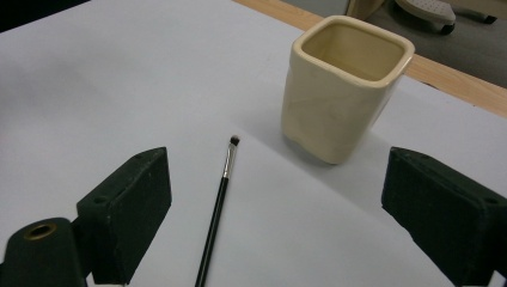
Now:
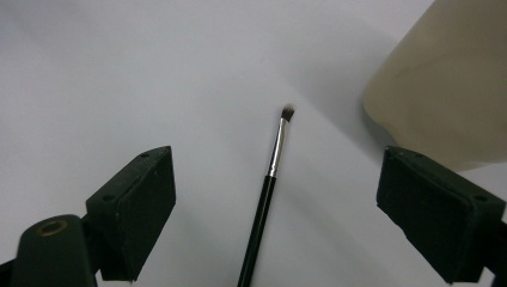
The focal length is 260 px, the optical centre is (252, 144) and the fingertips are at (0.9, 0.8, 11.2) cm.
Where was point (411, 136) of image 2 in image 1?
[310, 142]
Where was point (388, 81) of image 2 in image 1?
[286, 110]
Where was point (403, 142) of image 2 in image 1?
[307, 148]
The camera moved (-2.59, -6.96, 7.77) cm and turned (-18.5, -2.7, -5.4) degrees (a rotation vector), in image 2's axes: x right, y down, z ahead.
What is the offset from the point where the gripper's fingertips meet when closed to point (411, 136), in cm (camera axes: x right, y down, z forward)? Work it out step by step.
Match in image 1: (310, 142)
Lens distortion: small
Without the rotation = (310, 142) rotated by (18.5, 2.7, 5.4) degrees = (331, 61)
Disparity in x = 331 − 411 = -80 px
Pixels from centre = 331 − 252 = 79 px
Depth = (focal length × move right − pixels from centre × move ahead) / disparity = (260 × (-2.59) − 79 × 7.77) / (-80) = (-673.4 − 613.83) / (-80) = -1287.23 / (-80) = 16.1 cm
Right of the camera ≈ 10.0 cm
Down from the camera ≈ -0.5 cm
Offset = (right, down, depth) − fingertips = (10.0, -0.5, 16.1) − (0.9, 0.8, 11.2) = (9.1, -1.3, 4.9) cm
Between the fingers? no
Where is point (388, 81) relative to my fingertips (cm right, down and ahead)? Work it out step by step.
Match in image 1: (286, 110)
Lens distortion: small
Without the rotation = (286, 110) rotated by (18.5, 2.7, 5.4) degrees = (310, 21)
Disparity in x = 310 − 388 = -78 px
Pixels from centre = 310 − 252 = 58 px
Depth = (focal length × move right − pixels from centre × move ahead) / disparity = (260 × (-2.59) − 58 × 7.77) / (-78) = (-673.4 − 450.66) / (-78) = -1124.06 / (-78) = 14.4 cm
Right of the camera = (x − centre x) × depth / focal length = (388 − 252) × 14.4 / 260 = 7.5 cm
Down from the camera = (y − centre y) × depth / focal length = (81 − 144) × 14.4 / 260 = -3.5 cm
Offset = (right, down, depth) − fingertips = (7.5, -3.5, 14.4) − (0.9, 0.8, 11.2) = (6.6, -4.3, 3.2) cm
Between the fingers? no
